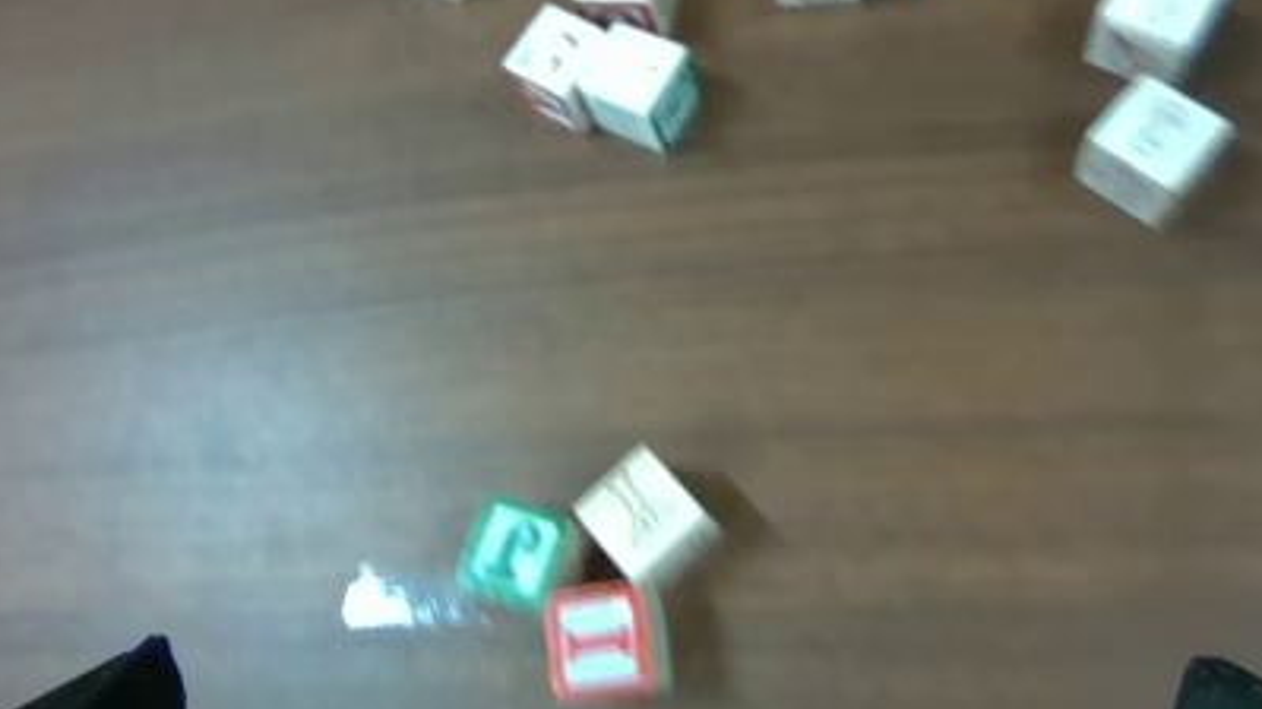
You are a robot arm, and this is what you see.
Would moving the plain cube located at column 1159, row 140 rightward in the camera view bring it horizontally closer to the green-faced cube located at column 526, row 552?
A. yes
B. no
B.

If the plain cube located at column 1159, row 140 drifted to the right in the image, would it gain clearance from the green-faced cube located at column 526, row 552?
A. no
B. yes
B.

